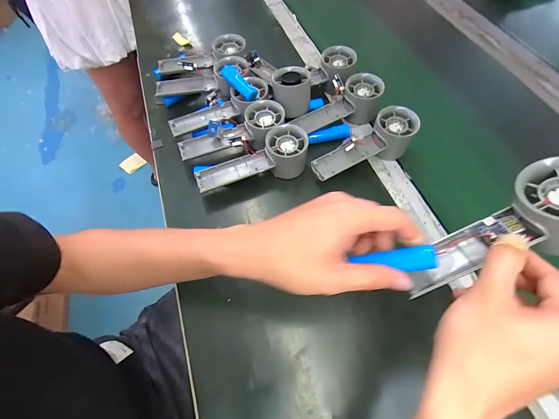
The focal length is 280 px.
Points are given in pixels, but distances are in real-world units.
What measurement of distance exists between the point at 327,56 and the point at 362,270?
0.393m

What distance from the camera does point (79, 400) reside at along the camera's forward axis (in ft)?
0.957

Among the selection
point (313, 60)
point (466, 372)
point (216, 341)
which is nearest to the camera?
point (466, 372)

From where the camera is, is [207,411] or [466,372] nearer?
[466,372]

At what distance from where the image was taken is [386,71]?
3.946 feet

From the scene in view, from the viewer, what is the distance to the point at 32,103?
1.467 m

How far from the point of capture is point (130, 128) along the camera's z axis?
94.0 cm

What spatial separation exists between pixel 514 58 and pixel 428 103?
76.9cm

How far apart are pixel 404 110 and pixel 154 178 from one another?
3.914ft

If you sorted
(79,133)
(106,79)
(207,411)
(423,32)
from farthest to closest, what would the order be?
1. (79,133)
2. (423,32)
3. (106,79)
4. (207,411)

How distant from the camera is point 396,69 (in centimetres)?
118.1

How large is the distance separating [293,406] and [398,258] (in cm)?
18.5

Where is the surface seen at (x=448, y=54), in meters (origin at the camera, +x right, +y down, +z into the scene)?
(0.656, -0.604, 1.059)

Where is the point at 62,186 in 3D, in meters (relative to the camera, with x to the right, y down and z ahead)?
(-1.062, -0.119, 1.374)

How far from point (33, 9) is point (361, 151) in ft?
2.674

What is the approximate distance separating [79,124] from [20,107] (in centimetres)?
28.7

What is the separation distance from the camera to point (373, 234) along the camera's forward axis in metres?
0.240

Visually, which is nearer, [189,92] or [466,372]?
[466,372]

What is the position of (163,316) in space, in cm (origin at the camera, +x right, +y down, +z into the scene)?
(-20.2, 18.4, 49.8)

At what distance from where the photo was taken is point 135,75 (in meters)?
0.795

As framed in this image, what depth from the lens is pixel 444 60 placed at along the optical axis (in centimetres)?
108.2

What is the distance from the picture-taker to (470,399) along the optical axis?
163 millimetres

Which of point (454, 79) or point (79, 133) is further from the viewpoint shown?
point (79, 133)
